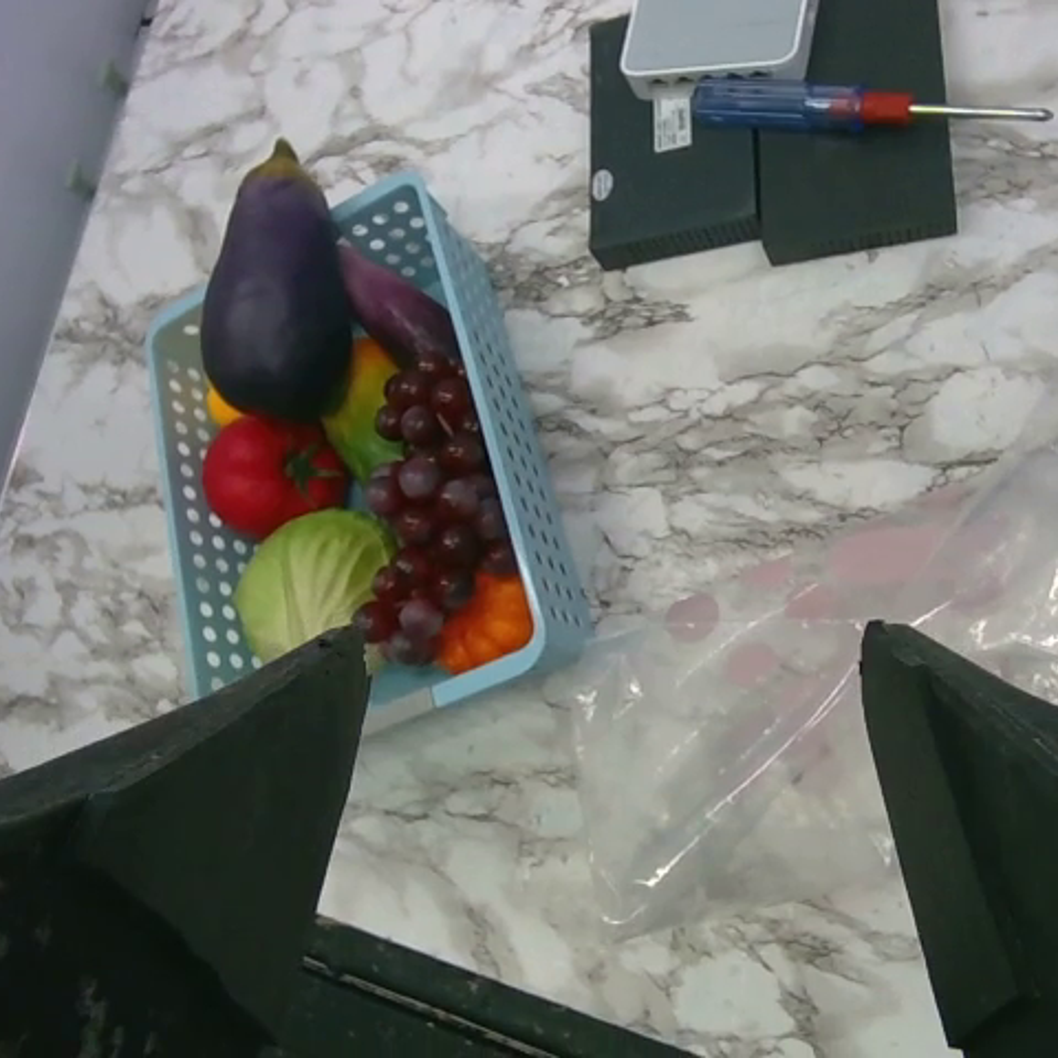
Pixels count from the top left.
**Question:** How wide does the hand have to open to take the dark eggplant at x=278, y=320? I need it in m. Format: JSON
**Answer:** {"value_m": 0.066}

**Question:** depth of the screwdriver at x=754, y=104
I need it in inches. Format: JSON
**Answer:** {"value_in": 18.4}

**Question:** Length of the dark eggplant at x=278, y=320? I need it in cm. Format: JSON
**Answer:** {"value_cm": 15.0}

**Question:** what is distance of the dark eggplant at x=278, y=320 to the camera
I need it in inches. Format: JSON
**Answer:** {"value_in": 17.3}

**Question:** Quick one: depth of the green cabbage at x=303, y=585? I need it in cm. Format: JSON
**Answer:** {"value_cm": 44.5}

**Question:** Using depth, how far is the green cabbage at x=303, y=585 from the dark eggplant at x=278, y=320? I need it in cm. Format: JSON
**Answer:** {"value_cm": 13.6}

